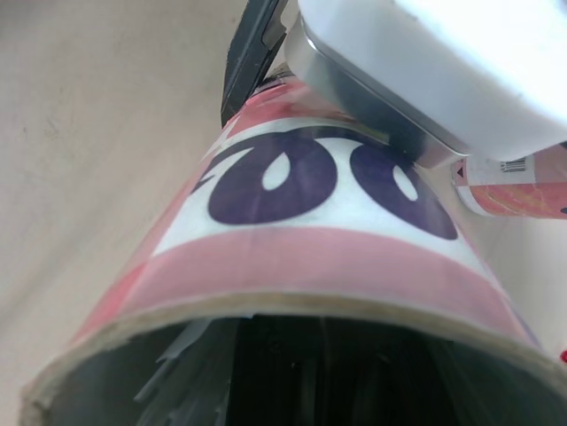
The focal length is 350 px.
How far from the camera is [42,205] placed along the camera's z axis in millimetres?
143

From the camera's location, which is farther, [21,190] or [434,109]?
[21,190]

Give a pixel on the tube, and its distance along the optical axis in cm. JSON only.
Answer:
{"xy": [328, 186], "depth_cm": 5.4}

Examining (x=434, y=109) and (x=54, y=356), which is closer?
(x=434, y=109)

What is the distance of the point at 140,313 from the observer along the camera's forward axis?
43 millimetres

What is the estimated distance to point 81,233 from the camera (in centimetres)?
14.8

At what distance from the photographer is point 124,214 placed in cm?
15.4

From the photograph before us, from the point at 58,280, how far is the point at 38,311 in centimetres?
1.5

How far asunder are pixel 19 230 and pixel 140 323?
5.25 inches

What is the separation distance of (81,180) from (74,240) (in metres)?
0.03

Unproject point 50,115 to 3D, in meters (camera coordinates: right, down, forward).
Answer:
(-0.098, -0.041, 0.142)

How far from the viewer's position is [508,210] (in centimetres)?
19.5

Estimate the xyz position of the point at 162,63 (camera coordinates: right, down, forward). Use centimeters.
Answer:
(-5.6, -6.8, 15.6)

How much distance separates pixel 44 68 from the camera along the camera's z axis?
0.461 feet

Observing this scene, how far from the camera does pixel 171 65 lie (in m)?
0.16

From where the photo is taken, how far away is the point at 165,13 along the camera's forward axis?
155 millimetres

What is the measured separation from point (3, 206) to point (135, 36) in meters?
0.09
